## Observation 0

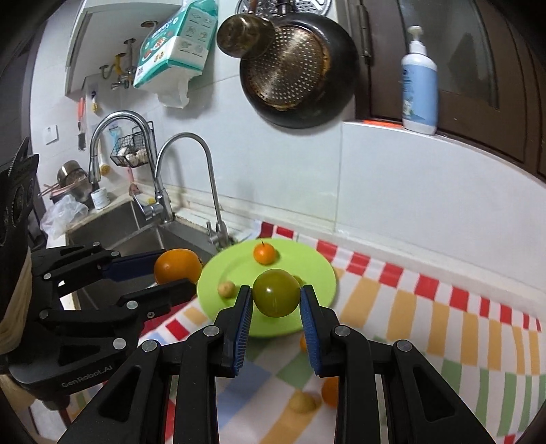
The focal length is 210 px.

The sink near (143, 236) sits 0.561m from the camera.
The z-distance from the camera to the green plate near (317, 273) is 0.335m.
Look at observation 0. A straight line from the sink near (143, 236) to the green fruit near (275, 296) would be 0.612m long.
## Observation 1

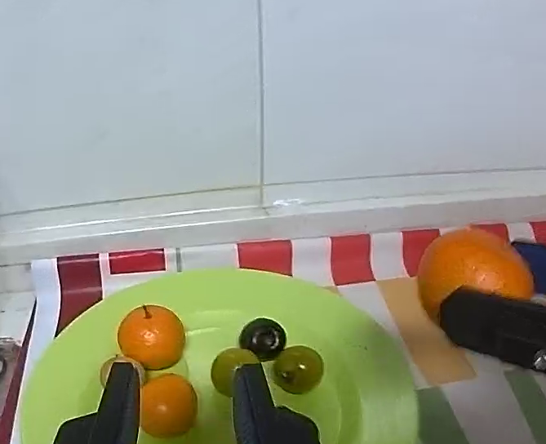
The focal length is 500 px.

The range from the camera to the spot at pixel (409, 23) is 0.337m.
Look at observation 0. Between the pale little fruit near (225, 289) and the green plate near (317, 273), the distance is 0.147m.
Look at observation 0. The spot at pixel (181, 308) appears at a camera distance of 0.293m.
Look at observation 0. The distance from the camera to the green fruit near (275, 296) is 0.112m.
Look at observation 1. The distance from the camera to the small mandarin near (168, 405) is 0.238m.
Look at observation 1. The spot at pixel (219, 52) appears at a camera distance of 0.318m.
